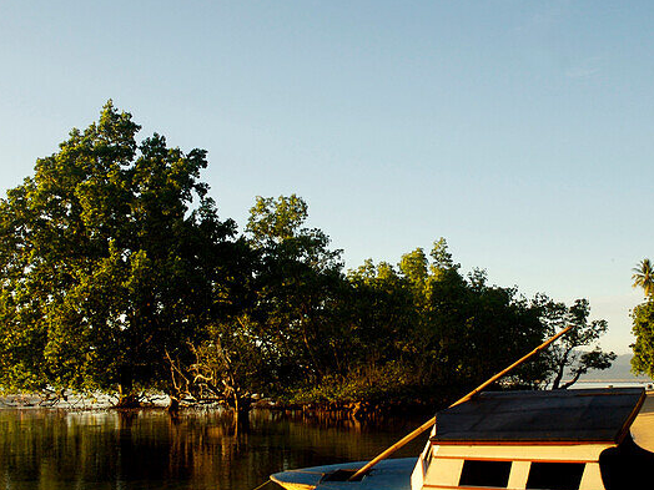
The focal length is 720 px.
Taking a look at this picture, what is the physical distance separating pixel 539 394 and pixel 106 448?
2104cm

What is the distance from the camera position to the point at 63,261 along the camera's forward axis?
38.2 metres

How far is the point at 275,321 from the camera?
43.8m

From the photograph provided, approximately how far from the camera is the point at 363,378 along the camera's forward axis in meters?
40.9

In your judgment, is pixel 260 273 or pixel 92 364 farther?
pixel 260 273

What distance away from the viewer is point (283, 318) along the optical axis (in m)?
44.2

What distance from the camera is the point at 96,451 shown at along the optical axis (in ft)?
87.4

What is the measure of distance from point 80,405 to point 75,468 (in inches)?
1629

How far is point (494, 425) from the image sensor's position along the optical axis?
10.6 metres

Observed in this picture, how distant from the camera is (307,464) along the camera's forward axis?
72.3ft

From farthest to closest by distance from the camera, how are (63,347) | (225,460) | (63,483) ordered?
(63,347) → (225,460) → (63,483)

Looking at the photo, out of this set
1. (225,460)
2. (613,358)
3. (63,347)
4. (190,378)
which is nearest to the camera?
(225,460)

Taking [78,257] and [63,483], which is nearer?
[63,483]

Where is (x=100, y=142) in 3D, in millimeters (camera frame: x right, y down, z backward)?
(-12772, -5718, -40463)

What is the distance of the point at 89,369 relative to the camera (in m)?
37.0

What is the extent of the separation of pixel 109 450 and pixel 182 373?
15.5 metres

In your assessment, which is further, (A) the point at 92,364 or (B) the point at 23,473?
(A) the point at 92,364

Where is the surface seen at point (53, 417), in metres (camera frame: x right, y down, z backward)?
(-18.30, 11.52, -47.46)

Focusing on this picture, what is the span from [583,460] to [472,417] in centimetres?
197

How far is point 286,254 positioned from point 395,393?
421 inches

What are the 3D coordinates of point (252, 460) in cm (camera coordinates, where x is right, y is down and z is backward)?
(-248, 718, -2367)

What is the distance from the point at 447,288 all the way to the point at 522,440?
39460mm

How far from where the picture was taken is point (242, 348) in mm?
40369
